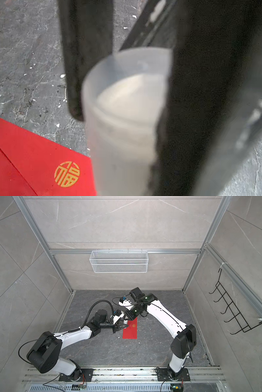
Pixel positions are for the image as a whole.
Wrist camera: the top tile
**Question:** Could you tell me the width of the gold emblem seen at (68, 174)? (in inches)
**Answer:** Best guess: 1.0 in.

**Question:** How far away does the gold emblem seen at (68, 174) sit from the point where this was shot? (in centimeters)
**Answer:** It's roughly 23.4 cm from the lens.

